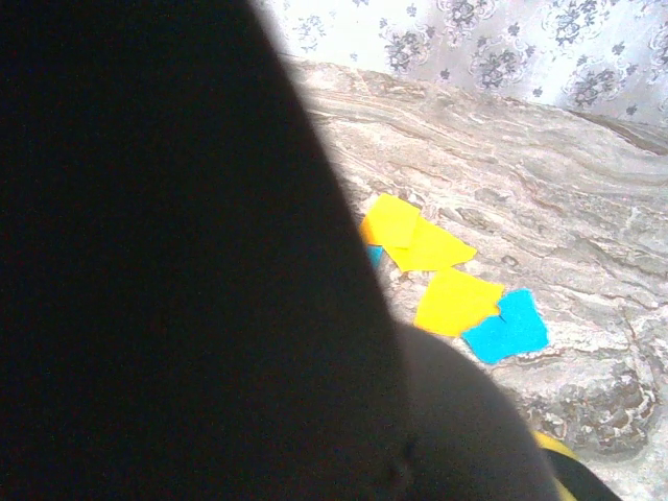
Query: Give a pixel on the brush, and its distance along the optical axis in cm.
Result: No brush in view.
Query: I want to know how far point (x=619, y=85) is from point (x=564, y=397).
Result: 39.6 cm.
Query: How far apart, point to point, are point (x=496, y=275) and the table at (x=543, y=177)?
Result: 15.0 cm.
